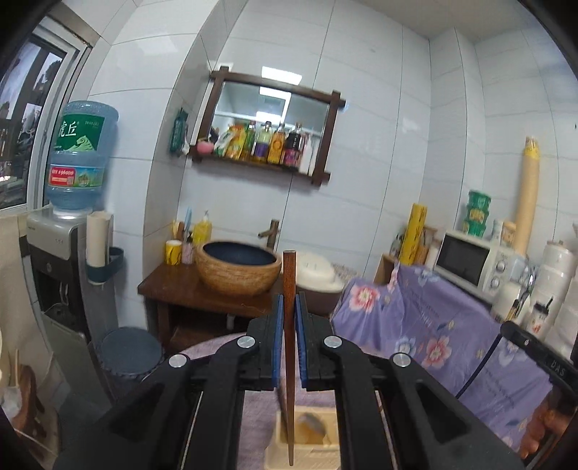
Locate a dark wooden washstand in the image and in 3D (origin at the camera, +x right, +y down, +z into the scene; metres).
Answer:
(188,289), at (-0.406, 0.189, 0.813)

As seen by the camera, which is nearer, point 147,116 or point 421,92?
point 147,116

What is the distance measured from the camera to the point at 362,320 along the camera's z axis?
2.791ft

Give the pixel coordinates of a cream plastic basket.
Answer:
(278,448)

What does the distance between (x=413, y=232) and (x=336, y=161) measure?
0.604m

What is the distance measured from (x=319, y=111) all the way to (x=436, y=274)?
1.103m

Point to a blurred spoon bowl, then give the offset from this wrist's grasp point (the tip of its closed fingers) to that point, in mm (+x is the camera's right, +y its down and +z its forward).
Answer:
(313, 427), offset (33, 221, 97)

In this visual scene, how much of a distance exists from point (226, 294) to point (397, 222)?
1.143 metres

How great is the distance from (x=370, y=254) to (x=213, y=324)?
103.4 centimetres

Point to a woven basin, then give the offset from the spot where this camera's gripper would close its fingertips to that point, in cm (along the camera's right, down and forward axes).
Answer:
(238, 269), offset (-18.4, 6.5, 66.4)

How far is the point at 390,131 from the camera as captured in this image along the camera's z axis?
1.187m

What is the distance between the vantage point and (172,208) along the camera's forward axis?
1019 millimetres

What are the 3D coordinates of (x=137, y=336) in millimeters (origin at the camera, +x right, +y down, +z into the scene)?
(-670, 412, 747)

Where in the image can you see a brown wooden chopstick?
[288,347]

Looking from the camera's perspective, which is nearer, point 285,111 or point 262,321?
point 262,321

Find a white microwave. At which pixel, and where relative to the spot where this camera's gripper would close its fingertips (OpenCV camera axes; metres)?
[470,260], offset (0.850, 0.050, 0.652)

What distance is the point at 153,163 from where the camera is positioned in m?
0.689

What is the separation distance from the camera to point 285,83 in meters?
0.985

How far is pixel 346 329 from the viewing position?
0.847 metres

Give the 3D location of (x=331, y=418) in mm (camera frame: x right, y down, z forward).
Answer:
(65, 272, 260)

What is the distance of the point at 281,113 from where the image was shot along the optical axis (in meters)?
1.082

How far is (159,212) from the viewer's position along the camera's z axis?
85.6cm

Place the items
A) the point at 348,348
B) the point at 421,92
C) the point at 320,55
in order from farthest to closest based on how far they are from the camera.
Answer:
the point at 421,92
the point at 320,55
the point at 348,348
